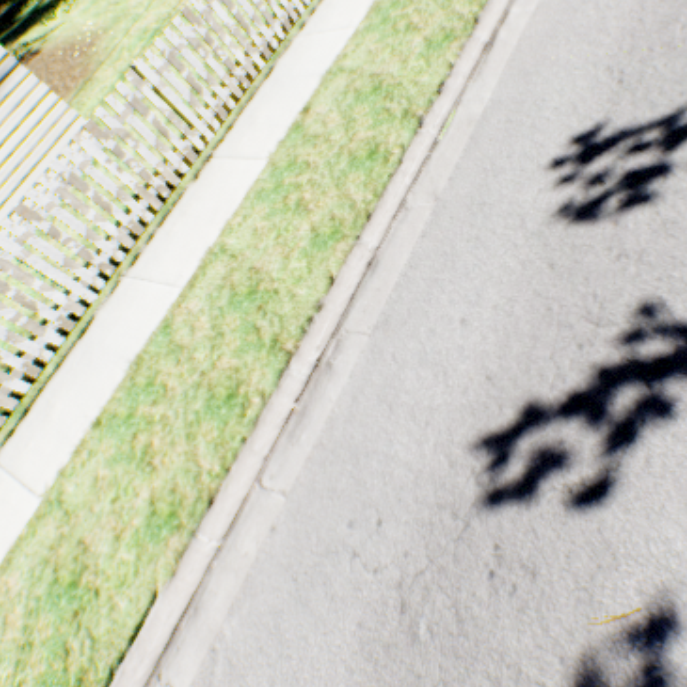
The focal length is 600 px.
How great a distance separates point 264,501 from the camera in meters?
4.66

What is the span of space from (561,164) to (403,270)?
61.5 inches

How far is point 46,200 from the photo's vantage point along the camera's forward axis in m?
6.76

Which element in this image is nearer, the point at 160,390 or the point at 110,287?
the point at 160,390

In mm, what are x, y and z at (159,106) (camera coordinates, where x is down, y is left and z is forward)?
(-2889, 2182, 7370)

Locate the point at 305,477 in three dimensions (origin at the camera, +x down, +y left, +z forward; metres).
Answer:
(0.94, 0.24, 4.55)

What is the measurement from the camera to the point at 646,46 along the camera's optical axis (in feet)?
15.4

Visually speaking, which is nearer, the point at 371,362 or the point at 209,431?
the point at 371,362

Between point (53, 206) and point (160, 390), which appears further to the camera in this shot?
point (53, 206)

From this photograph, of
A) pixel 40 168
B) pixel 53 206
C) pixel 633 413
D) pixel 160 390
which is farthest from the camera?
pixel 40 168

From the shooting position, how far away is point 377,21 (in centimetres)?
716

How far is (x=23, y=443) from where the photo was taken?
6552 millimetres

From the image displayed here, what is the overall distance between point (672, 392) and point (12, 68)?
9560 mm

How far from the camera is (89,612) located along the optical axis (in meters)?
4.91

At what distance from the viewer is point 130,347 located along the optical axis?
6.41 meters

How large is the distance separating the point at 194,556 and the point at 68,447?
7.15ft

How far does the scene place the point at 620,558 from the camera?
10.2 ft

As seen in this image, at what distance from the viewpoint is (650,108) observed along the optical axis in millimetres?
4371

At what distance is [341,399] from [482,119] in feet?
9.64

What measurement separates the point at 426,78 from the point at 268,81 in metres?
2.72

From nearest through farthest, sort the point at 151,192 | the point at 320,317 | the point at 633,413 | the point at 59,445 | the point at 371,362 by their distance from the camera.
the point at 633,413
the point at 371,362
the point at 320,317
the point at 59,445
the point at 151,192

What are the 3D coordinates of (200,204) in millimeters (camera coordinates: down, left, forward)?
(-1649, 1618, 7150)

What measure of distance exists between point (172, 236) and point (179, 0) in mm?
7565
